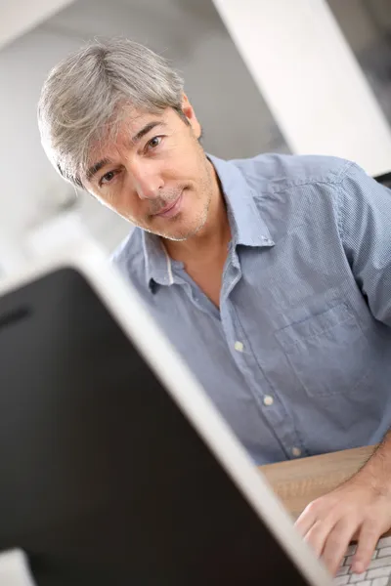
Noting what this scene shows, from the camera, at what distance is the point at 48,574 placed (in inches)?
21.0

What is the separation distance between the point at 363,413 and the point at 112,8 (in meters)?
2.14

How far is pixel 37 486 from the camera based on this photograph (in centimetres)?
50

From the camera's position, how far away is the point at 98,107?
118cm

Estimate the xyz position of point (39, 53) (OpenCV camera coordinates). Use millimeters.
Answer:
(-683, -1052, 2861)

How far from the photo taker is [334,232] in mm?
1195

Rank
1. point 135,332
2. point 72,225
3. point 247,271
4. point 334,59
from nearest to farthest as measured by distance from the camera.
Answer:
1. point 135,332
2. point 247,271
3. point 334,59
4. point 72,225

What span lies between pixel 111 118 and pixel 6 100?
6.65 feet

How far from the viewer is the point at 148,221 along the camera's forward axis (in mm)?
1295

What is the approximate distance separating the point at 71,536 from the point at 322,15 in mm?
2415

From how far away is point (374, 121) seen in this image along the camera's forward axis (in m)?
2.52

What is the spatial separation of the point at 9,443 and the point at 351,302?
85 centimetres

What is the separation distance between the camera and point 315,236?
1.23m

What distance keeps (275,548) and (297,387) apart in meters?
0.85

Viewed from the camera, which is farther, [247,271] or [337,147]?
[337,147]

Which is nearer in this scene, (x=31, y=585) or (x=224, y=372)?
(x=31, y=585)

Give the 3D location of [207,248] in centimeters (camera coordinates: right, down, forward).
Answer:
(3, -9, 139)

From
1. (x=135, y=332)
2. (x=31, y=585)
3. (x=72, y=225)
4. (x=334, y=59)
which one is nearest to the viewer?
(x=135, y=332)

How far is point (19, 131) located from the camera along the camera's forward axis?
3.00 meters

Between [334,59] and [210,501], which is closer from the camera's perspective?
[210,501]

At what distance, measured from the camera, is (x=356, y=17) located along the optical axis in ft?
8.07

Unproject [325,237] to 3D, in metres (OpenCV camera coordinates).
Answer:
(0.24, -0.10, 1.22)

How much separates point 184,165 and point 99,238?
176 cm
